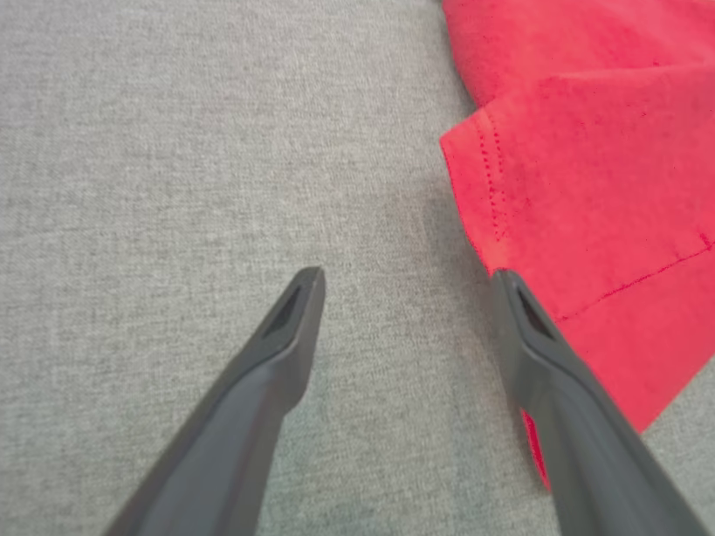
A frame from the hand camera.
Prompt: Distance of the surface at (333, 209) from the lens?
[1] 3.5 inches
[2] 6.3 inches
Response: 2

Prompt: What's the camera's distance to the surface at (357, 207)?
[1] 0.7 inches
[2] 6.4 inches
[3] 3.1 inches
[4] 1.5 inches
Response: 2

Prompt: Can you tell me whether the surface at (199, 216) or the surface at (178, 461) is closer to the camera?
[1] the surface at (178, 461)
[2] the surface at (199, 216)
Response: 1

